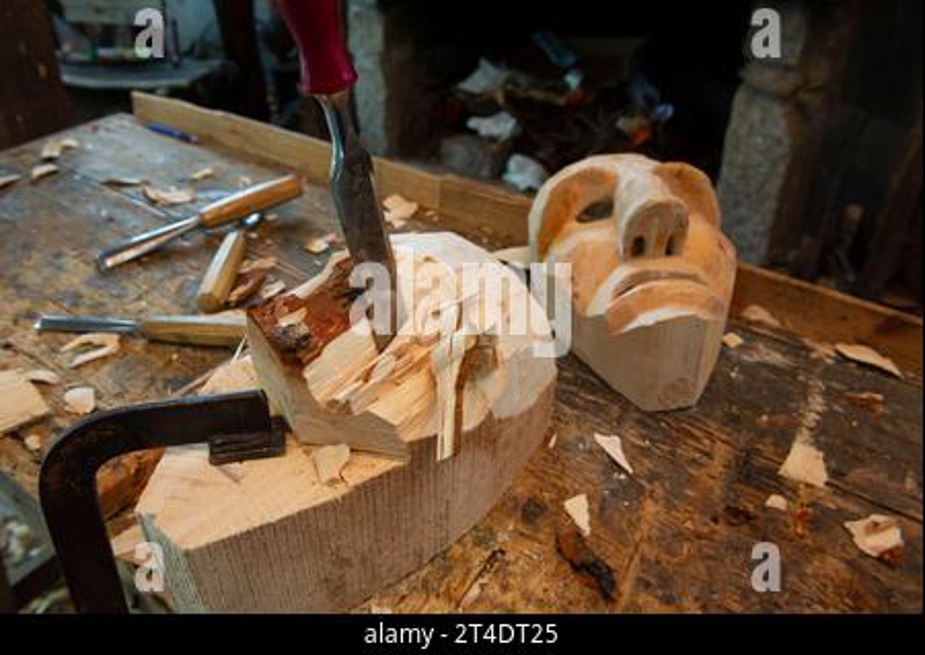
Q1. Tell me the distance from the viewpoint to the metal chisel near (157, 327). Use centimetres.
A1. 98.5 cm

